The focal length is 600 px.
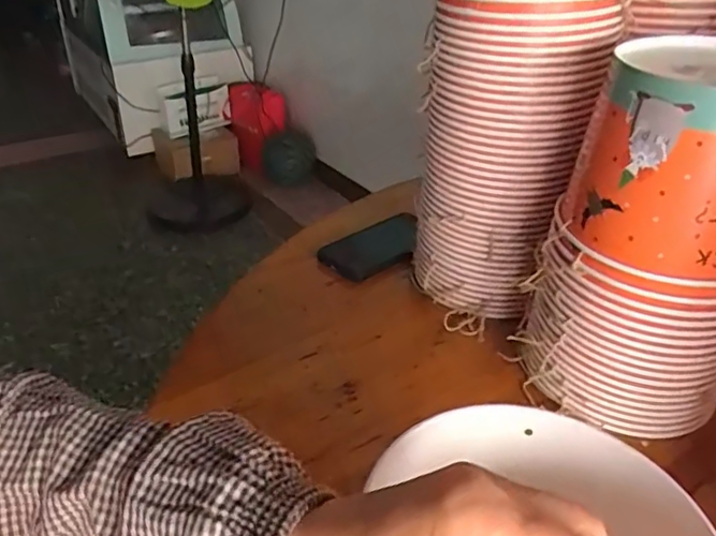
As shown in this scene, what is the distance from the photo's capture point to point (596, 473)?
0.35 metres

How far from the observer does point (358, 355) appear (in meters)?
0.59

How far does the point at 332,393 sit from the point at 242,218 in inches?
75.65

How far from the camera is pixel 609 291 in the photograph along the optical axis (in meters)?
0.47

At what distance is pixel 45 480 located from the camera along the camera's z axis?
278mm

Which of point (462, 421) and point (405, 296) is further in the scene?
point (405, 296)

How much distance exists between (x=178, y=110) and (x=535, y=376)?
8.268ft

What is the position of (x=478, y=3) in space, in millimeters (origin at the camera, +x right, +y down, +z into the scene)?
(97, -215, 486)

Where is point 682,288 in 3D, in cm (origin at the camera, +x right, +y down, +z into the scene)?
(23.3, 1.5, 44.7)

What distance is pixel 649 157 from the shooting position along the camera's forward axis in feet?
1.34

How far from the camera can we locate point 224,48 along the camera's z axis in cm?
261.0

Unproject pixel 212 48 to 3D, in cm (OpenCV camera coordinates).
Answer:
(-63.9, -96.0, 257.8)

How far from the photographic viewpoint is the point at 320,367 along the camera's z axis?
576 millimetres

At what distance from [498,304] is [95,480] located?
1.470ft

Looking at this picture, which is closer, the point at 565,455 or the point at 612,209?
the point at 565,455

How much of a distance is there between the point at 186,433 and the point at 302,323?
35.9 cm

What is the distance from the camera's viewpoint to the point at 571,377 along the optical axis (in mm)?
526

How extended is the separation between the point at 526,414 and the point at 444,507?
16.2 cm

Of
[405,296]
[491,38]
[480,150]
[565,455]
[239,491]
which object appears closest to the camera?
[239,491]

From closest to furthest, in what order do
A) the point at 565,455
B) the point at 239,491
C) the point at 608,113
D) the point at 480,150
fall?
the point at 239,491
the point at 565,455
the point at 608,113
the point at 480,150

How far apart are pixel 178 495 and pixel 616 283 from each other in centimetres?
35.6

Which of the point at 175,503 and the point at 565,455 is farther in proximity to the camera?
the point at 565,455

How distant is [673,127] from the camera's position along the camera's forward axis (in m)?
0.39
